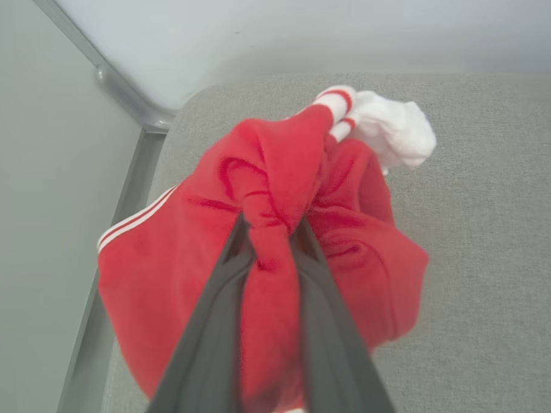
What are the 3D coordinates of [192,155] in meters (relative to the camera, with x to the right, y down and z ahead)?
(-0.093, -0.058, 0.337)

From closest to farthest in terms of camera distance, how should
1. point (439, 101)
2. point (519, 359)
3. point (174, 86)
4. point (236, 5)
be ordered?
1. point (519, 359)
2. point (439, 101)
3. point (236, 5)
4. point (174, 86)

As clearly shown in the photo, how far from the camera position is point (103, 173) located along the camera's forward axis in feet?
1.944

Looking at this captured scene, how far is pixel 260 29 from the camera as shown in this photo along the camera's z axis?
476 millimetres

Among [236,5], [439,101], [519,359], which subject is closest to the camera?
[519,359]

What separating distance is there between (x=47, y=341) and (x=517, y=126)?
0.726m

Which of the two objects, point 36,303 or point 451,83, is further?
point 36,303

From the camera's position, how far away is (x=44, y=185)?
0.479 m

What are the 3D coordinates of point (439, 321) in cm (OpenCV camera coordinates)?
(13.1, 9.3, 23.6)

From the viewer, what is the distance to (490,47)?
43.4 cm

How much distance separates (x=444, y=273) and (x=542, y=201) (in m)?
0.116

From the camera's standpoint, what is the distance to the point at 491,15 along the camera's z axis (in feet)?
1.271

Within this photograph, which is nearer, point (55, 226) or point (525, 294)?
point (525, 294)

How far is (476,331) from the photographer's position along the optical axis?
0.230 metres

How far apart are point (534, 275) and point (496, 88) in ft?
0.671

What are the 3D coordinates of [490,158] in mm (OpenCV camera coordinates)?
(207, -46, 275)

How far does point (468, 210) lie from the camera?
0.261 metres

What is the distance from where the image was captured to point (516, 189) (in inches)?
10.28

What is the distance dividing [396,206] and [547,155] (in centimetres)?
15.8

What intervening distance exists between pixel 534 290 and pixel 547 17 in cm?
39.8

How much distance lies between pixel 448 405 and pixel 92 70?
711 mm

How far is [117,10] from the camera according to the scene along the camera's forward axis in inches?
18.97
